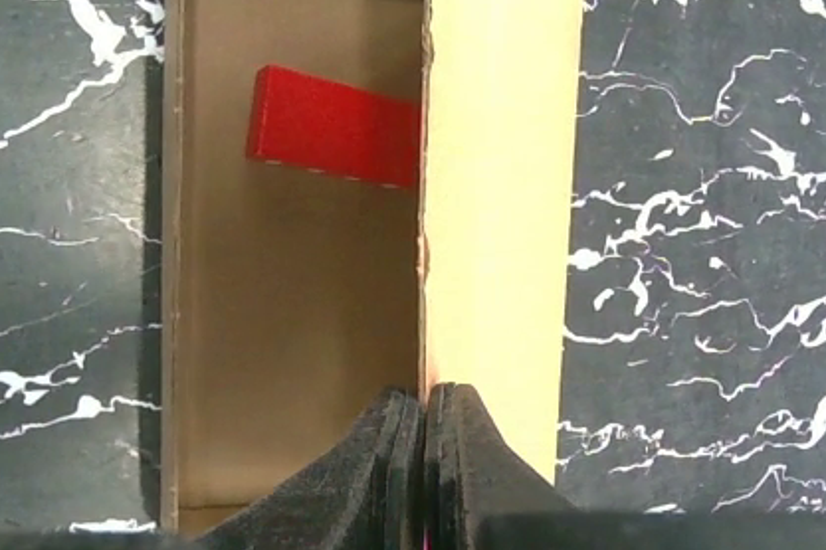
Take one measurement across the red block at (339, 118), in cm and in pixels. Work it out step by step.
Real size ≈ 2.8 cm
Edges: (328, 174), (346, 86)
Size in pixels = √((346 − 328)² + (174 − 86)²) = 90 px
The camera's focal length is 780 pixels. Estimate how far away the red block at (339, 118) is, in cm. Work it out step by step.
Depth = focal length × real size / size in pixels = 780 × 2.8 / 90 = 24.3 cm
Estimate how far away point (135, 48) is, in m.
0.232
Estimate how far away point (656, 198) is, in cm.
34.0
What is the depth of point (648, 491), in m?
0.359
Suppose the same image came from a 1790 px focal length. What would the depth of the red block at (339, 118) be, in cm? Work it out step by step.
Depth = focal length × real size / size in pixels = 1790 × 2.8 / 90 = 55.7 cm
